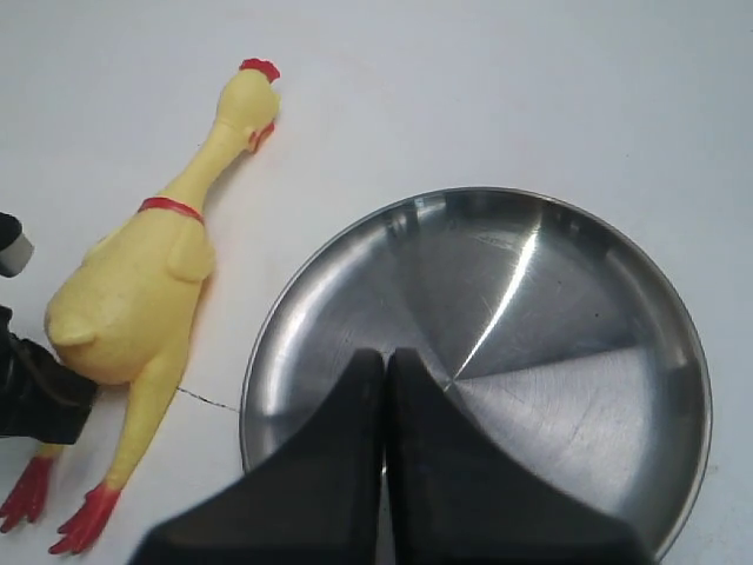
(1) which way does the plate located at column 588, row 306 need to move to get to the chicken located at column 131, row 296? left or right?
Solution: left
(2) Assess: does a 9.1 centimeters forward motion of the gripper take the fingertips past the plate located at column 588, row 306?
Solution: no
